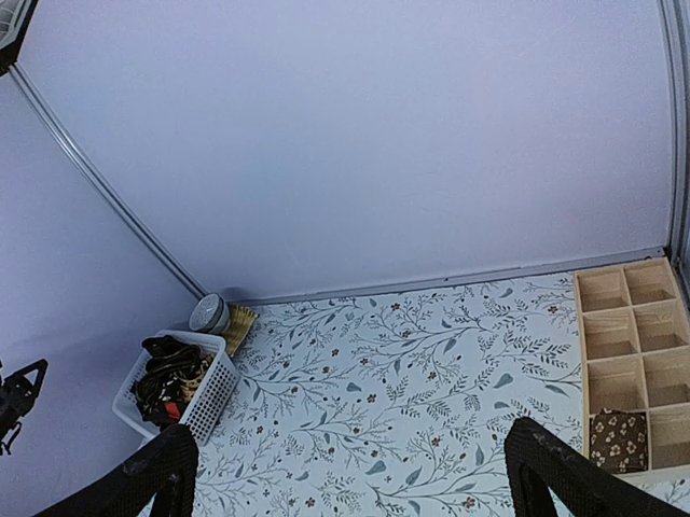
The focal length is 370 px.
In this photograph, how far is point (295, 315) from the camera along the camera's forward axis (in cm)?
83.9

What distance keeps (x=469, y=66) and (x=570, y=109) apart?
0.491ft

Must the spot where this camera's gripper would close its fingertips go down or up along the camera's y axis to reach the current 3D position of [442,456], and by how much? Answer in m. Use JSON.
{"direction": "down", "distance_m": 0.225}

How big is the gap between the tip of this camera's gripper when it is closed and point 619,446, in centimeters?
37.4

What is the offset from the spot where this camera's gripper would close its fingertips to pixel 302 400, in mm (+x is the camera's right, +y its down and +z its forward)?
(-83, 215, 551)

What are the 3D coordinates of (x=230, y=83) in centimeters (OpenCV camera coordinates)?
(-19.2, -28.4, 54.0)

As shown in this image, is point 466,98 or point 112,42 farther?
point 112,42

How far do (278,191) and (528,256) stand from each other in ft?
1.561

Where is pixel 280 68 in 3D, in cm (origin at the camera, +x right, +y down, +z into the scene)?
(-9.9, -28.2, 49.9)

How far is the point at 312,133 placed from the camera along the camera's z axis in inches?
22.36

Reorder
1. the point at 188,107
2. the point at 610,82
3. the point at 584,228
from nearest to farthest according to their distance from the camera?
the point at 610,82 → the point at 584,228 → the point at 188,107

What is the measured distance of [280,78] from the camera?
51.1 centimetres

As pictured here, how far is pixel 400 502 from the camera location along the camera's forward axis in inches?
16.58

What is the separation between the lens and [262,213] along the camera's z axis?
0.741 meters

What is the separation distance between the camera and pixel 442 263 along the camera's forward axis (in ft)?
2.233

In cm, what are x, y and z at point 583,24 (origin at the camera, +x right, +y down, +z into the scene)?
(28.7, -28.0, 31.8)

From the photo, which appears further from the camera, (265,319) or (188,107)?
(265,319)

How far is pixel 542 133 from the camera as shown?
1.451ft

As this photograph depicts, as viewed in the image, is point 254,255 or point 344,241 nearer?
point 344,241

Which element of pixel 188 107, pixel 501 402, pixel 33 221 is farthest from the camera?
pixel 33 221

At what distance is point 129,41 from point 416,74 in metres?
0.519

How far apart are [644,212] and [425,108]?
0.392 m

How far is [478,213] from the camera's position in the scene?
575 mm

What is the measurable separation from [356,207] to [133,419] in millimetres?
703

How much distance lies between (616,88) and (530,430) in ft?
1.592

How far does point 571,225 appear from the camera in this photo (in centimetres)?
52.4

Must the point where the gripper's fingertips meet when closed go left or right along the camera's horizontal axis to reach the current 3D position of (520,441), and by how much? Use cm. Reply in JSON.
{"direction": "right", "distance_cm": 4.6}
